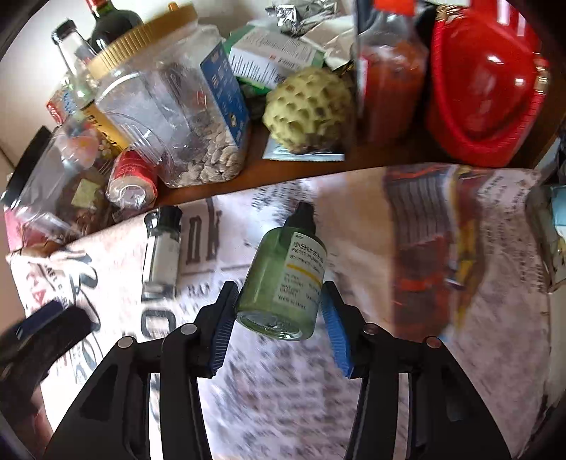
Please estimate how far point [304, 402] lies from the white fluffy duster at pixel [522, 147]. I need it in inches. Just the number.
Not visible
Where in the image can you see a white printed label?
[285, 280]
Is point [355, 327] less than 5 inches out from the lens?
Yes
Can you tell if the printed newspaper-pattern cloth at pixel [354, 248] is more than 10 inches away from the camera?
No
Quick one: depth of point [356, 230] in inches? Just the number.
5.4
